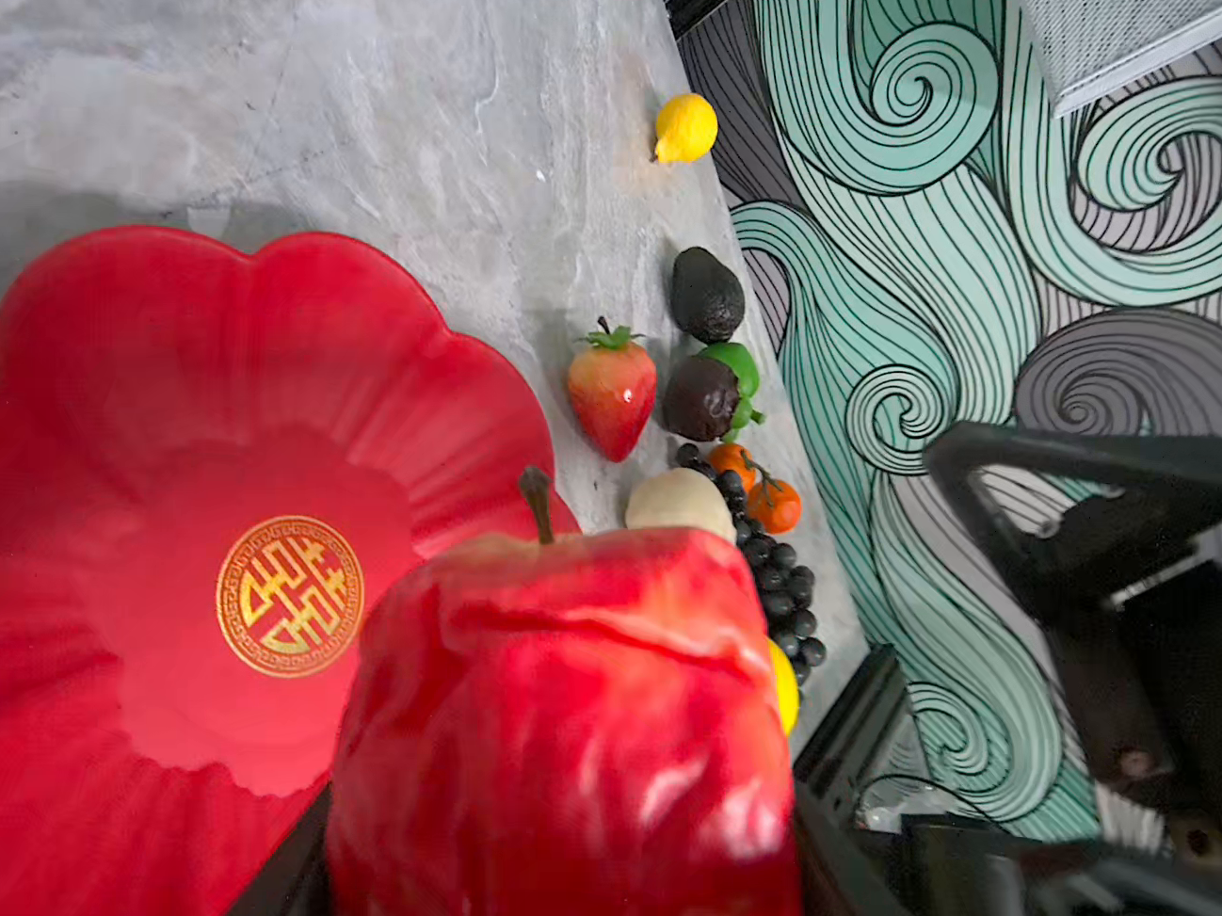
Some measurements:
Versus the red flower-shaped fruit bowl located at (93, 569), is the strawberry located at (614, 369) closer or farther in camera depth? farther
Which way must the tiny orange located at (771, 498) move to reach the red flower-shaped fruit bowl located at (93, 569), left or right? left
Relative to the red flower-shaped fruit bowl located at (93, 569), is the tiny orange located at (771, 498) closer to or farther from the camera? farther
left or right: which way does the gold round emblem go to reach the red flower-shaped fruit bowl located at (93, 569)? left
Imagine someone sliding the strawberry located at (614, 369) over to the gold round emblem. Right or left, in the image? left
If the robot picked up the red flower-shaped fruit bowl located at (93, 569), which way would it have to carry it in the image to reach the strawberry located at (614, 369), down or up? up
